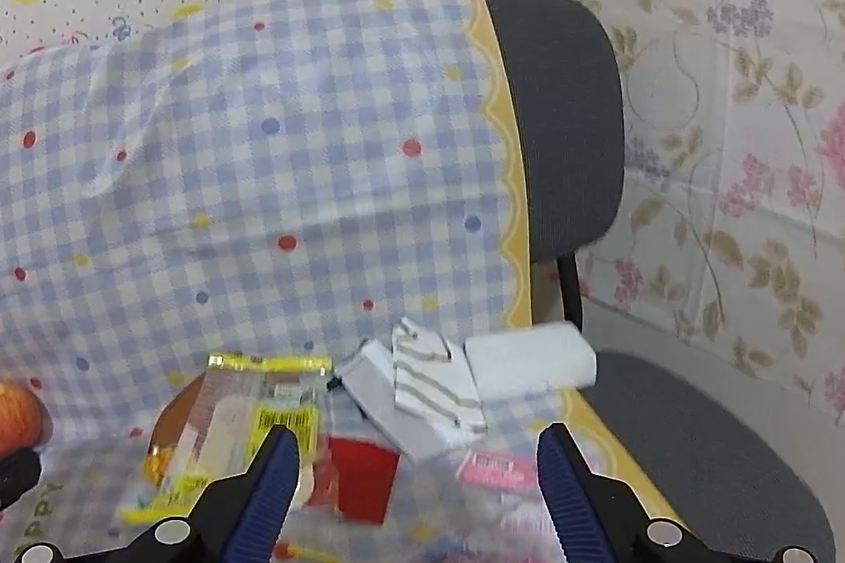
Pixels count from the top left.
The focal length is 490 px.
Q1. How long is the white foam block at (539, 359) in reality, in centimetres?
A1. 10.4

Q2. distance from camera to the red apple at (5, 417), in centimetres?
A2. 32.6

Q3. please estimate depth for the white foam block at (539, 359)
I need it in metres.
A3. 0.398

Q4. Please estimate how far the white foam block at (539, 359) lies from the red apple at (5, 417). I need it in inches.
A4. 19.3

